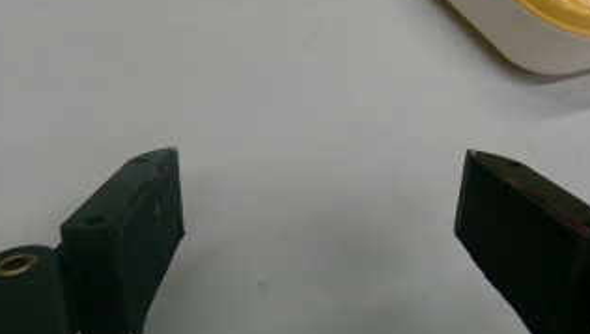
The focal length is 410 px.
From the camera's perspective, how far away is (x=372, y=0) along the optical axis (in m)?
0.277

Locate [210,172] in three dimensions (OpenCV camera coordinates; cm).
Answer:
(-3.7, 0.2, 17.5)

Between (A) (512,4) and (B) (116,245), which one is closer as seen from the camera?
(B) (116,245)

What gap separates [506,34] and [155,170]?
241 mm

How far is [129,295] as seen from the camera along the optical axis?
6.7 centimetres

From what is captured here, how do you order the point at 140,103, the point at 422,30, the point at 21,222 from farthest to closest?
1. the point at 422,30
2. the point at 140,103
3. the point at 21,222

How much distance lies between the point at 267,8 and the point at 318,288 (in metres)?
0.178

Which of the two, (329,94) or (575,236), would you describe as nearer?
(575,236)

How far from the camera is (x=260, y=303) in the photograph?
0.483 feet

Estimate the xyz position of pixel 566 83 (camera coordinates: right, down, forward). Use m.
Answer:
(0.170, -0.053, 0.257)

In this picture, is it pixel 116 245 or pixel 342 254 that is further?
pixel 342 254

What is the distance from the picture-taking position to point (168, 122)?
18.6 cm

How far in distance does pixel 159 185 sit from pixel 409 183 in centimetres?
13.5

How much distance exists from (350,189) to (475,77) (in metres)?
0.123

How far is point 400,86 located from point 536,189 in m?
0.151

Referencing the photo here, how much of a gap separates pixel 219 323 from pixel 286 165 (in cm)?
7.4

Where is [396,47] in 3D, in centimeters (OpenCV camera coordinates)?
(6.3, -7.4, 25.0)

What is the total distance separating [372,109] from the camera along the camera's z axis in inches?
8.44

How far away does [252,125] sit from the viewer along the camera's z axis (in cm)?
19.4

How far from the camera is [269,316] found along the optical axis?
0.145 metres

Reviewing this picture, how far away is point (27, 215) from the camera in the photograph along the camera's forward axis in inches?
5.29

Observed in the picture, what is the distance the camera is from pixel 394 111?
217 millimetres

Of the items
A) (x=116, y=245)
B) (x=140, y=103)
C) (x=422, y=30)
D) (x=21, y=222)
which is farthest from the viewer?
(x=422, y=30)
